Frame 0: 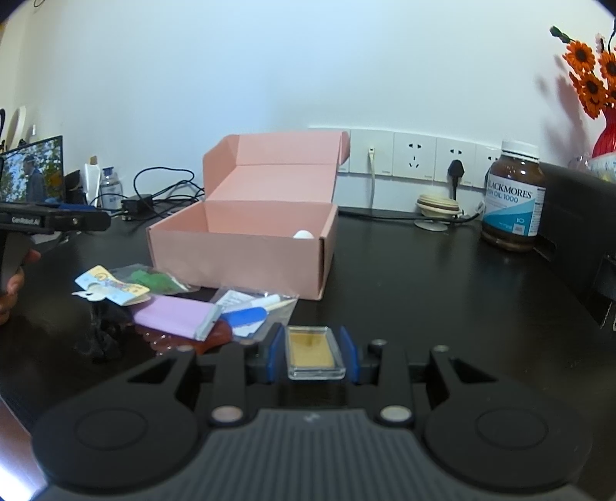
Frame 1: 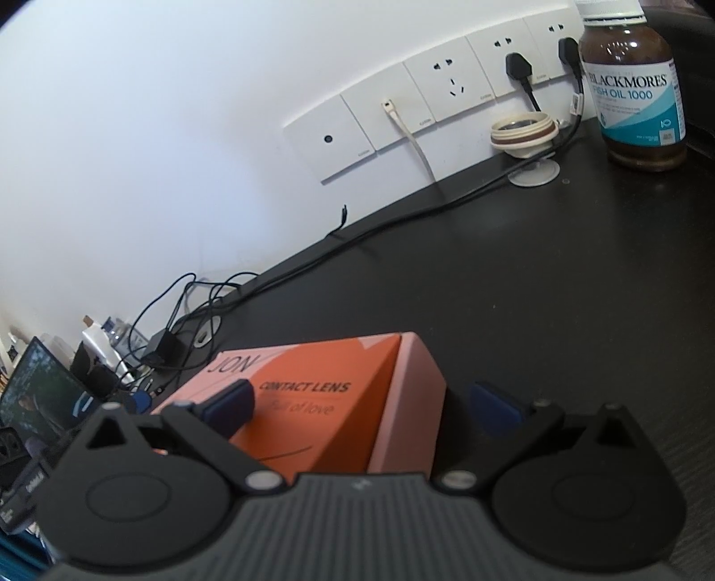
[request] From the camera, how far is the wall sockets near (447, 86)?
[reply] 32.4 cm.
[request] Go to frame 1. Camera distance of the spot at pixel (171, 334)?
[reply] 51.0 cm.
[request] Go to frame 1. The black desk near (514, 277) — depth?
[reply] 22.7 cm.
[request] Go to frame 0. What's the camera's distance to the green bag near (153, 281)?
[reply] 21.4 cm.
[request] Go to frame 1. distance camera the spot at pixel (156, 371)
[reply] 49.2 cm.
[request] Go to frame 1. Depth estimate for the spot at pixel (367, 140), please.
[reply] 37.9 cm.
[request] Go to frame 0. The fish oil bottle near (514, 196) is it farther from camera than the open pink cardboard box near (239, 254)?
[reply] Yes.
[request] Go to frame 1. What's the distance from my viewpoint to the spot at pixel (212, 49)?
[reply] 29.5 cm.
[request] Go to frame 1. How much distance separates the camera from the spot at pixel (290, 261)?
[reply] 46.2 cm.
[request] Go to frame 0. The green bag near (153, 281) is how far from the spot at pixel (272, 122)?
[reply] 45.1 cm.
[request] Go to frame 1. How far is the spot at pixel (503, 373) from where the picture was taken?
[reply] 18.3 cm.
